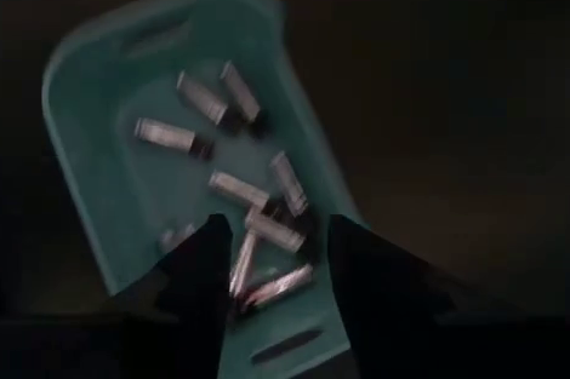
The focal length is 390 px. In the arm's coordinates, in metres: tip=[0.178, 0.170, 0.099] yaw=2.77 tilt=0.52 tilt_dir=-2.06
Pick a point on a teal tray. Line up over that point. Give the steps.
Teal tray: pixel (96, 125)
Spot straight below the gripper: (246, 231)
Error right in the image: about -0.075 m
Error up in the image: about 0.052 m
Image right, in the arm's axes = (cos(yaw), sin(yaw)) = (cos(2.77), sin(2.77)) = (-0.932, 0.363)
Image up, in the arm's axes = (-sin(yaw), cos(yaw)) = (-0.363, -0.932)
Move = error right * image right + error up * image up = -0.075 * (-0.932, 0.363) + 0.052 * (-0.363, -0.932) = (0.051, -0.076) m
Target = tip + move = (0.178, 0.170) + (0.051, -0.076) = (0.229, 0.094) m
Distance to move = sqrt(0.051^2 + (-0.076)^2) = 0.092 m
Lined up to begin with (within 0.02 m)? 0.092 >= 0.02, so no
